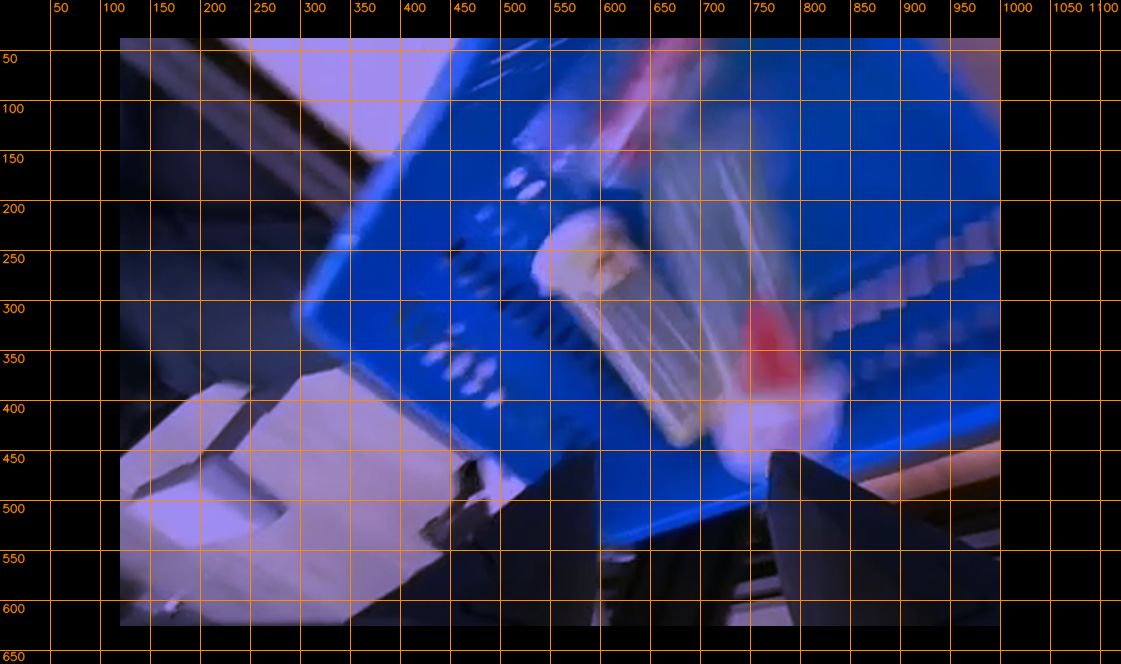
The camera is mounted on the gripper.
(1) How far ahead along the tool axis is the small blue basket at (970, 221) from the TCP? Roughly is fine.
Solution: 6 cm
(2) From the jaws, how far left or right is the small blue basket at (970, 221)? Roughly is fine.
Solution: Right 7 cm
